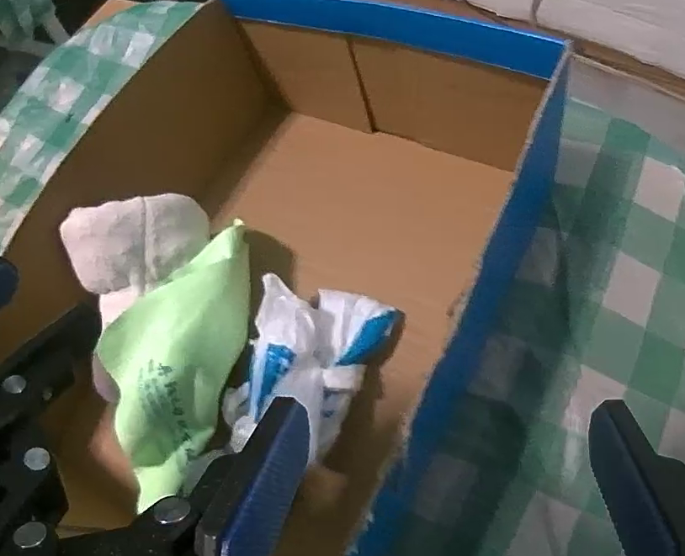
depth order the spot at column 101, row 265 vs the spot at column 235, row 123 - farther = The spot at column 235, row 123
depth order the spot at column 463, row 179 vs the spot at column 93, row 88 - farther = The spot at column 93, row 88
the spot at column 114, row 246 camera depth = 9.9 in
depth to the spot at column 161, row 53 = 10.9 in
measured depth of the spot at column 604, row 318 = 9.6 in
Distance (the spot at column 235, row 123, the spot at column 101, row 265) = 6.0 in
